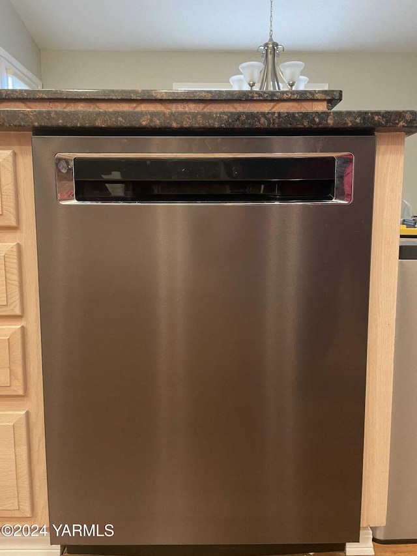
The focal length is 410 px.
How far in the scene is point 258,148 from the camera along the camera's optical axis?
0.72m

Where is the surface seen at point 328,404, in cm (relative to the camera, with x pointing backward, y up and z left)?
(-77, -24, -23)

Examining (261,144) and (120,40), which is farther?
(120,40)

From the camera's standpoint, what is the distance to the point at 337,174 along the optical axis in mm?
731

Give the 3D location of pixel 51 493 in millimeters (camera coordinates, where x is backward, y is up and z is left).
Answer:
(-784, -416, 303)

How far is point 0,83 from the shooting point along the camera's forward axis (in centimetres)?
324

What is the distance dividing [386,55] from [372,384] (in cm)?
490

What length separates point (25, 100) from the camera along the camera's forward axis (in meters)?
0.77

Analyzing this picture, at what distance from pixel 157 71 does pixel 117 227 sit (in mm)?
4251

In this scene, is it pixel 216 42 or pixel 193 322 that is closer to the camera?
pixel 193 322

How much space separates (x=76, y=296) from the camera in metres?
0.74

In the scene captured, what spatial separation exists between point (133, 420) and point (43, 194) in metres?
0.44

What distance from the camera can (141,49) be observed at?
169 inches

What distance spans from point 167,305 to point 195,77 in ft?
14.2

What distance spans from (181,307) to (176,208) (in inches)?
7.0

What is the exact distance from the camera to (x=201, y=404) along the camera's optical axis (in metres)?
0.76

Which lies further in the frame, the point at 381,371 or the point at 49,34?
the point at 49,34

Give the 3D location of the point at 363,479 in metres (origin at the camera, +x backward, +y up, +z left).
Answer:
(-0.82, -0.40, -0.31)

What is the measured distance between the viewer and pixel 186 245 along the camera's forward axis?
73 centimetres

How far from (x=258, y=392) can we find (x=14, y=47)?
398cm

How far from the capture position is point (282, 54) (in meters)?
4.38
